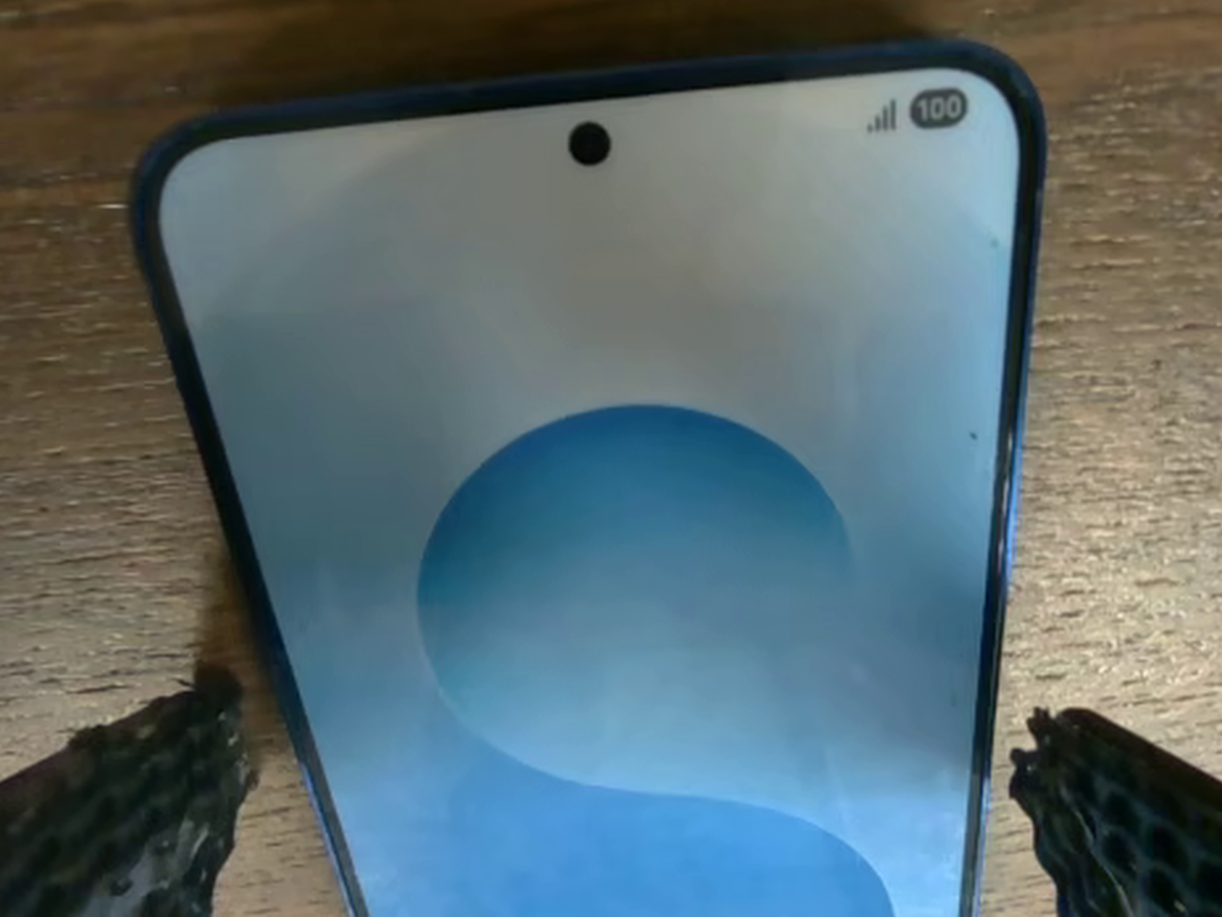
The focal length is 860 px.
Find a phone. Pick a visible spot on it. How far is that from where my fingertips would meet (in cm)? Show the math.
Where the fingertips would meet: at (642, 747), depth ≈ 9.5 cm
Phone: at (592, 321), depth ≈ 7.3 cm
Forward = object depth - fingertip depth = 7.3 - 9.5 = -2.2 cm
Right of the fingertips ≈ -0.4 cm
Down from the fingertips ≈ -4.4 cm
Straight-line distance = √(forward² + right² + down²) = √((-2.2)² + (-0.4)² + (-4.4)²) = 4.9 cm
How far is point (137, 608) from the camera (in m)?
0.09
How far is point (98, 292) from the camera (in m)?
0.08
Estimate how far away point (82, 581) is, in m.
0.09
